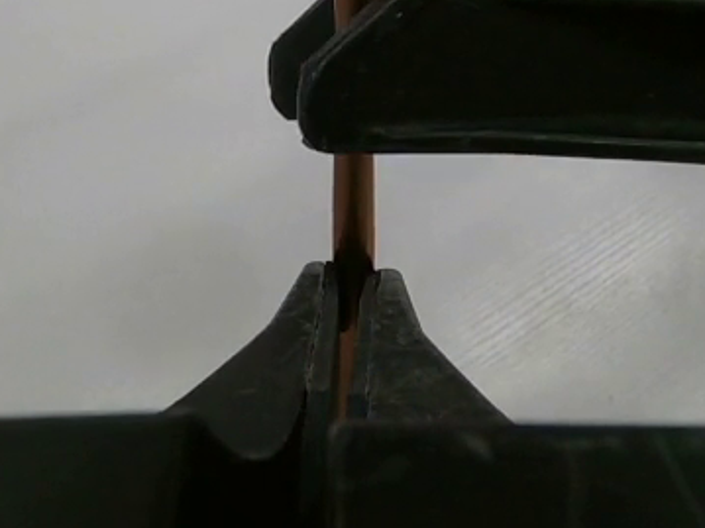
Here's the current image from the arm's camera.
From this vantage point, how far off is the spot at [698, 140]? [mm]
About 118 millimeters.
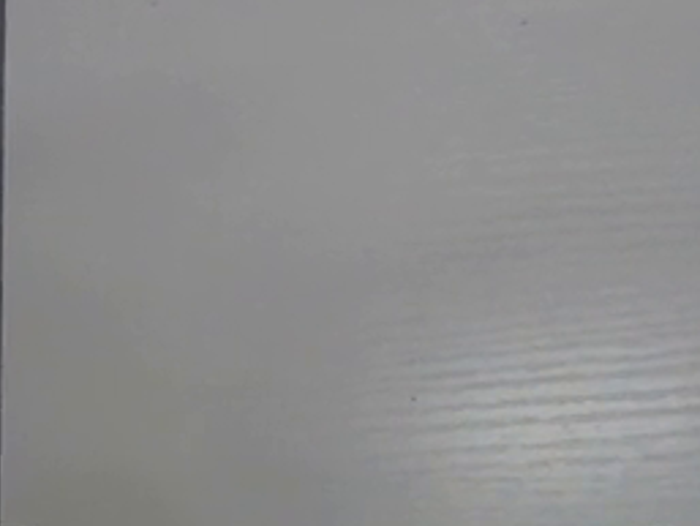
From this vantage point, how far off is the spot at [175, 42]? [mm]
About 319 millimeters.
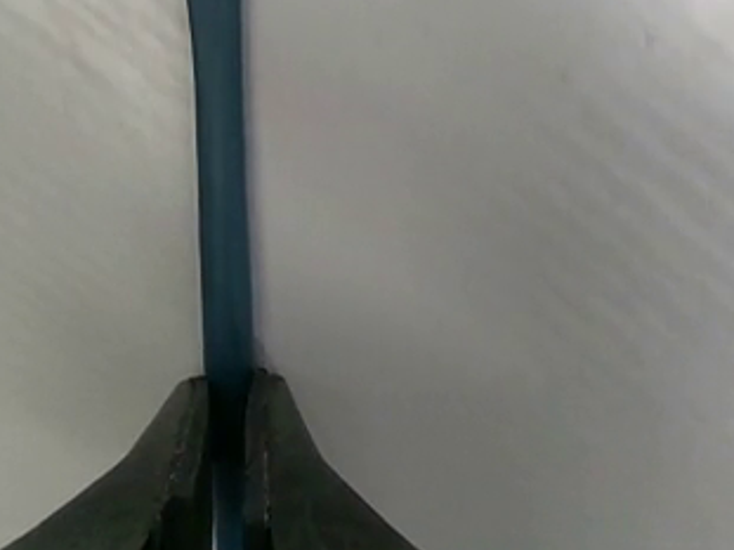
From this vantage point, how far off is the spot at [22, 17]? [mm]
About 124 millimeters.
